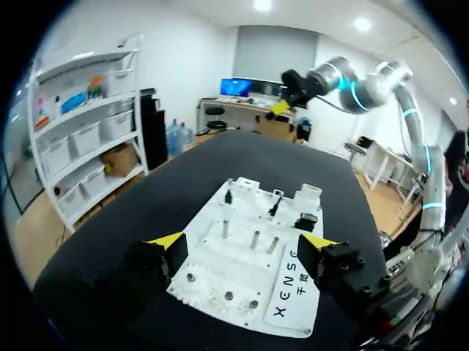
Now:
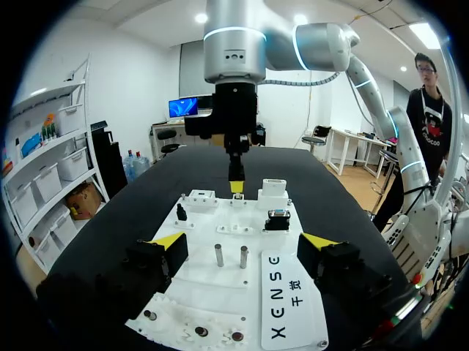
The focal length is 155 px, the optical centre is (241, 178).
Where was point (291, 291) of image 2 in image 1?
[299, 282]
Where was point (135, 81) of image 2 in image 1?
[189, 55]
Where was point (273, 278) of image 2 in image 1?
[289, 268]
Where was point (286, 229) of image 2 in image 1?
[310, 231]
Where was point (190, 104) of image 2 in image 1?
[242, 86]
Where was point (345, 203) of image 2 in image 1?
[365, 223]
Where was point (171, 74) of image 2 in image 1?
[225, 54]
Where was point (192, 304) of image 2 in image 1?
[222, 273]
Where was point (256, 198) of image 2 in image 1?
[292, 197]
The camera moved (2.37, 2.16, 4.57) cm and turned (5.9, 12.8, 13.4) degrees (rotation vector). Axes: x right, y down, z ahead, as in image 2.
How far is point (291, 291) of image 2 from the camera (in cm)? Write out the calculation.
Match in image 1: (299, 282)
Lens distortion: too large to triangulate
Estimated depth: about 14.3 cm
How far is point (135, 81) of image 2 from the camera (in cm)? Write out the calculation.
Match in image 1: (189, 55)
Lens distortion: too large to triangulate
Estimated depth: about 161.1 cm
